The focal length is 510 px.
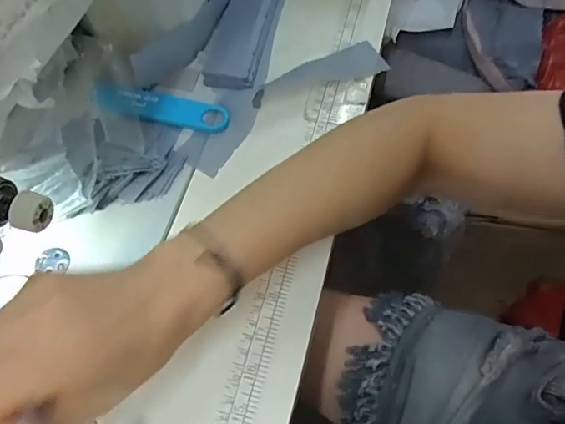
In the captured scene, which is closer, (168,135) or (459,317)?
(168,135)

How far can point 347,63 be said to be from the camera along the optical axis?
0.452 metres

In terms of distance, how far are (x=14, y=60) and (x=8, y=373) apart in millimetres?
147

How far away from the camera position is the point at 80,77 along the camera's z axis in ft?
1.434

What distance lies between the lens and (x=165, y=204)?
15.69 inches

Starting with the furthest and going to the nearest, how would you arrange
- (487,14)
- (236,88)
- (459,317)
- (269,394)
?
(487,14) > (459,317) > (236,88) > (269,394)

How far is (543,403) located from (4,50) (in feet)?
1.503

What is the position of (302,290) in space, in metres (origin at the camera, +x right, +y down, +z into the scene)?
(0.014, 0.054, 0.352)

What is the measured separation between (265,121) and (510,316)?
0.671m

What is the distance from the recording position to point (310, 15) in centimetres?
50.1

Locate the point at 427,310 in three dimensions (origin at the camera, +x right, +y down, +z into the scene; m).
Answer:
(0.164, 0.111, 0.577)

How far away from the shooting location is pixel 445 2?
66.5cm

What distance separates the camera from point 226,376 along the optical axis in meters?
0.330

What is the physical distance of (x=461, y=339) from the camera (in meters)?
0.547

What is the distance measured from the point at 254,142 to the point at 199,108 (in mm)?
59

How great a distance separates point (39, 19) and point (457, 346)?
479mm

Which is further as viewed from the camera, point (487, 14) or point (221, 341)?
point (487, 14)

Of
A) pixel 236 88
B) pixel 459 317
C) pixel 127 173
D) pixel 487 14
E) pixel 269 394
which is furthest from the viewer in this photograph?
pixel 487 14

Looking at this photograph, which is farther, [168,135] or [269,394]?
[168,135]

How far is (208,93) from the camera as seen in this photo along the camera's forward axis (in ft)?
1.478

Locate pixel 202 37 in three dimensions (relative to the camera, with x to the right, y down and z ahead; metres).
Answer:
(-0.072, -0.157, 0.459)

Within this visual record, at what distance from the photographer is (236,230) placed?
0.304 m

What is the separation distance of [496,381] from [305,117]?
0.313 meters
